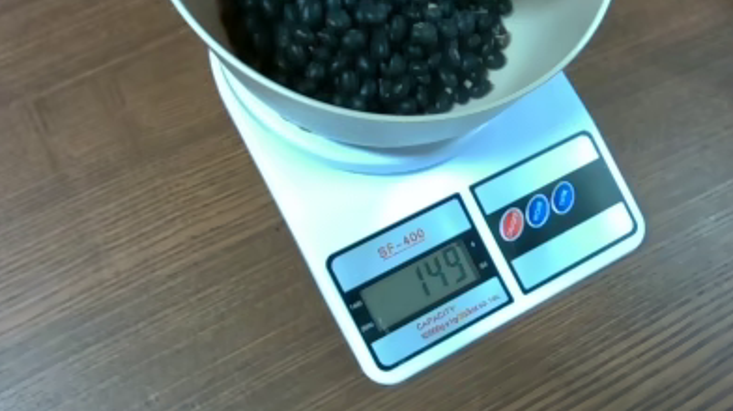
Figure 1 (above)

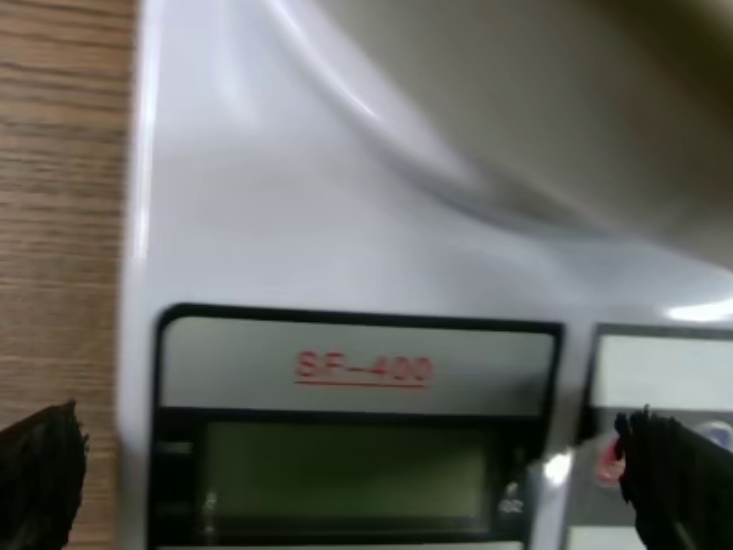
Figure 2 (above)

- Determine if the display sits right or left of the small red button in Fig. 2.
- left
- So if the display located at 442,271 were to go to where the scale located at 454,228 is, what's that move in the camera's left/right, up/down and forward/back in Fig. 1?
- 0.6 cm right, 1.9 cm up, 0.3 cm forward
